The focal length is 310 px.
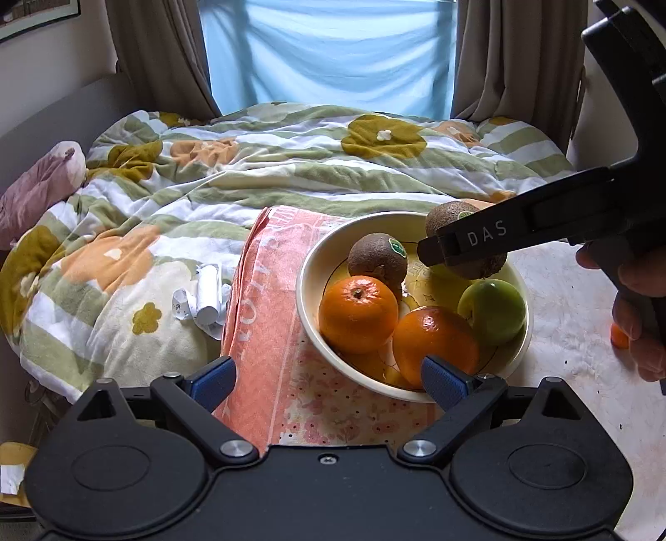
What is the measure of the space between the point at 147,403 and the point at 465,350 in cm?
17.9

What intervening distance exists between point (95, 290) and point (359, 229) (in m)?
0.552

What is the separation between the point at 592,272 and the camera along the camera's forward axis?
0.291 meters

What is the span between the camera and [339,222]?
0.360 metres

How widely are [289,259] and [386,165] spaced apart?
61.1cm

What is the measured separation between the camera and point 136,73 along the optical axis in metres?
0.988

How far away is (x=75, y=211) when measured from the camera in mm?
625

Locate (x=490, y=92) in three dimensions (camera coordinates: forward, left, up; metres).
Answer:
(0.895, -0.624, 0.756)

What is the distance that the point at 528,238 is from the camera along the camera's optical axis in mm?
96

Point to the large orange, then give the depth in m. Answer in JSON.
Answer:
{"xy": [435, 343], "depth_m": 0.184}

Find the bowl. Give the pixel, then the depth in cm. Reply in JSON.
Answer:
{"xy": [306, 291], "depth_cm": 24.4}

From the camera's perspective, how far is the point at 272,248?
318mm

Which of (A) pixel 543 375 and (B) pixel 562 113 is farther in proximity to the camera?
(B) pixel 562 113

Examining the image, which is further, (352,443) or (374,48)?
(374,48)

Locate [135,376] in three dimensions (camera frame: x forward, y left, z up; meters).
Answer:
(0.448, 0.335, -0.152)

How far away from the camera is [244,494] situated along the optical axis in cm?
4.8

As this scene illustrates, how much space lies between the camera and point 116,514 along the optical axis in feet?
0.112

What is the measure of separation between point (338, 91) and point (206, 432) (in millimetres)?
1513

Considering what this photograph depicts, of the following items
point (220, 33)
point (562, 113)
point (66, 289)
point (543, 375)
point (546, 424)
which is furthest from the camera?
point (220, 33)
